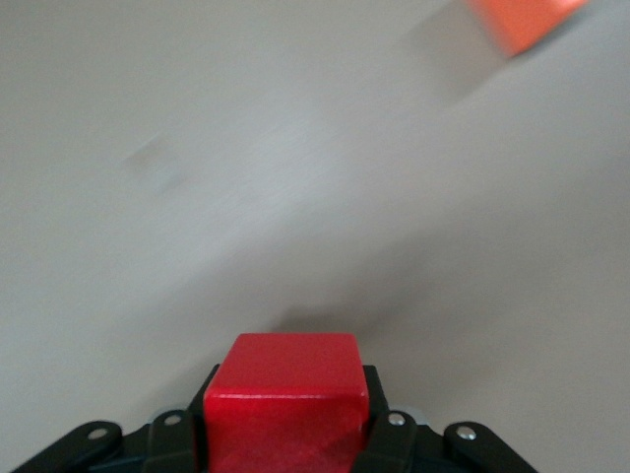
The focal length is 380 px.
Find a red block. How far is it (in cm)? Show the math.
Position in the image: (287, 409)
Endpoints: (204, 403), (367, 403)
Size in pixels = 367 − 204 = 163 px
Physical size ≈ 4.7 cm
Depth = focal length × physical size ÷ size in pixels = 380 × 4.7 ÷ 163 = 11.0 cm
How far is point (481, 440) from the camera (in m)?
0.10
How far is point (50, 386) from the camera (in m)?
0.21
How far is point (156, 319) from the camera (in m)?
0.22
